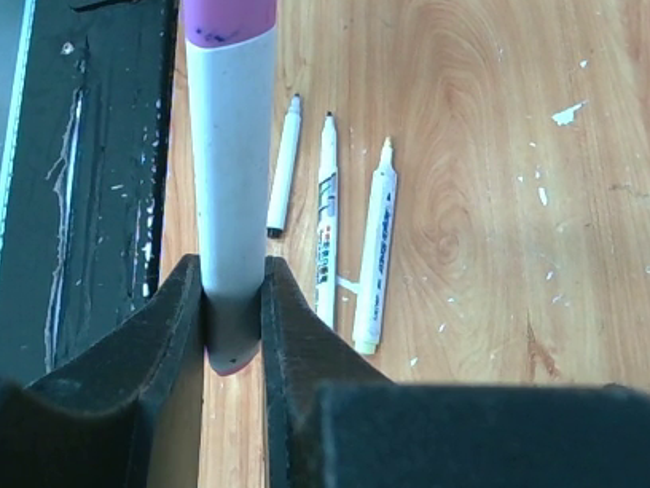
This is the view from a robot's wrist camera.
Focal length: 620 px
**Work out how far the spot at (x=153, y=303) is from the camera's viewpoint. Write numbers in words.**
eleven centimetres

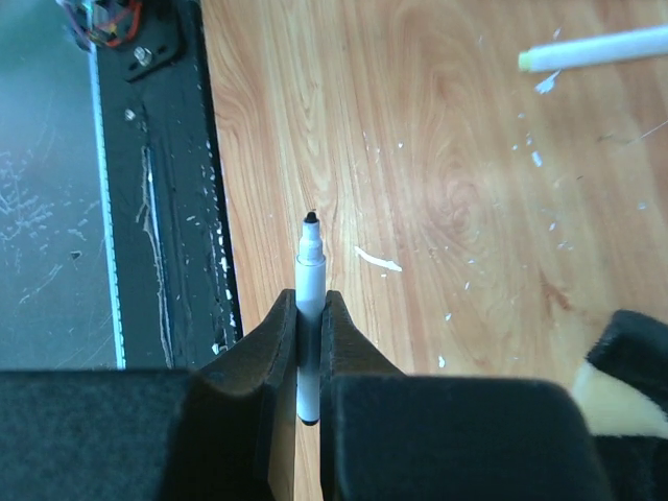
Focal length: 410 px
**Work out how far the spot at (x=530, y=186) is from the camera's viewpoint. Write numbers in words.**
twenty-two centimetres

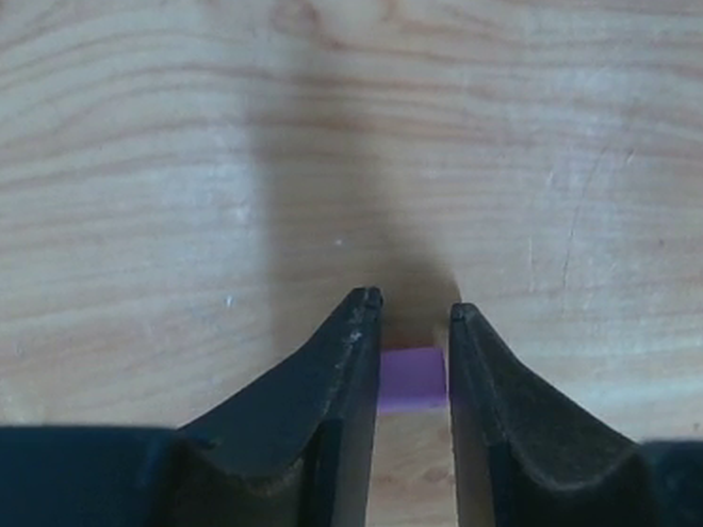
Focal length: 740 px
**Work out how far the spot at (x=153, y=202) is from the camera's viewpoint. Write numbers in words.**
fifteen centimetres

